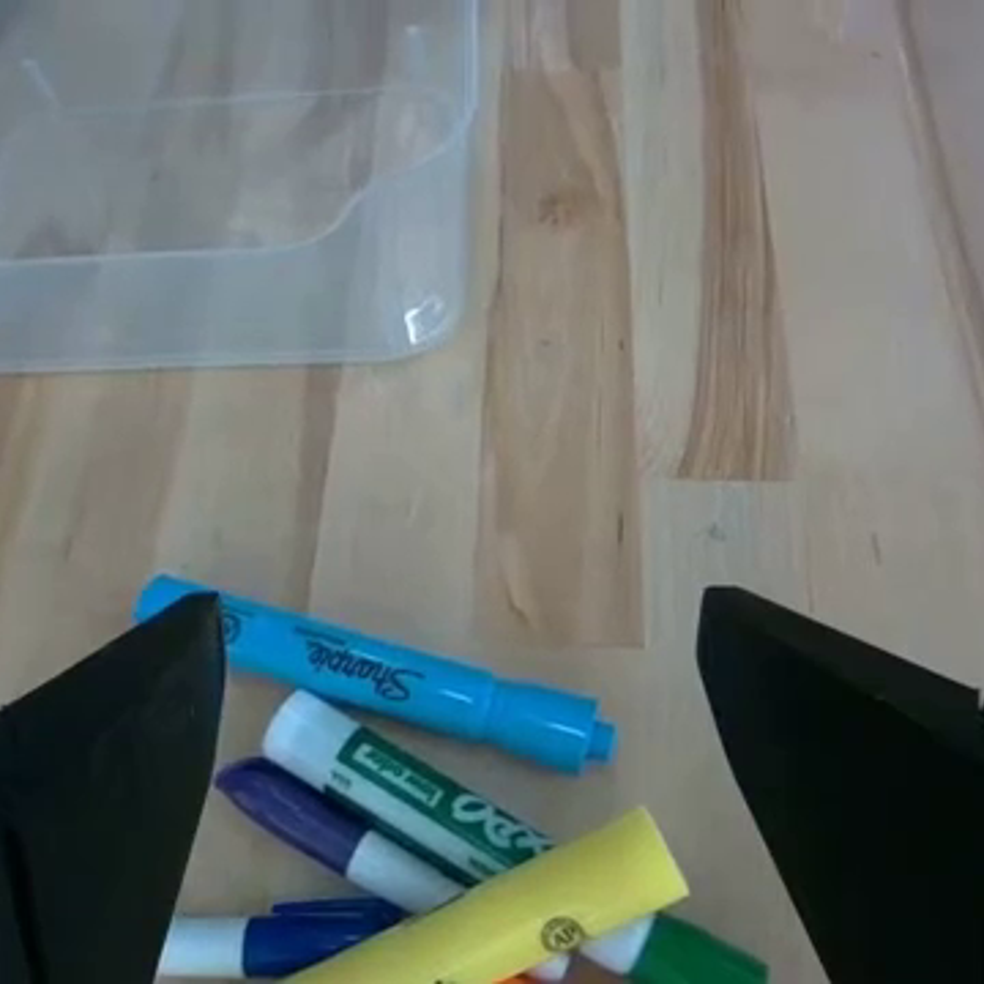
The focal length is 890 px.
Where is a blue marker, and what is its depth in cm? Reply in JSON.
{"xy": [384, 679], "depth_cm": 21.0}
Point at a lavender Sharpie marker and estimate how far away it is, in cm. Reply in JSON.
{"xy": [274, 796], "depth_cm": 20.5}
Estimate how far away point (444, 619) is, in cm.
23.2
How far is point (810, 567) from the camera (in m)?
0.226
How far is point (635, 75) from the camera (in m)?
0.317
